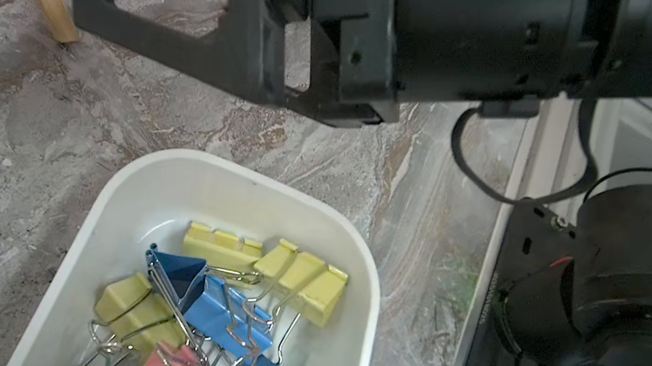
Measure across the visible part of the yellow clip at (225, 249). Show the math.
Physical size ≈ 4.8 cm
Opposite edges: (183, 236), (257, 260)
Size in pixels = sqrt((257 - 183)^2 + (260 - 236)^2) = 78 px
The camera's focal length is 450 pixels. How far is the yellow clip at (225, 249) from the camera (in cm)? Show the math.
Distance = focal length * physical size / size in pixels = 450 * 4.8 / 78 = 27.7 cm
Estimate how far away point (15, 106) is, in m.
0.311
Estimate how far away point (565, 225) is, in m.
0.376
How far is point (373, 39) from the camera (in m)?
0.113
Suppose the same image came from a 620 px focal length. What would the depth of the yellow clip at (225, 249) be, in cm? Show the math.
Distance = focal length * physical size / size in pixels = 620 * 4.8 / 78 = 38.2 cm
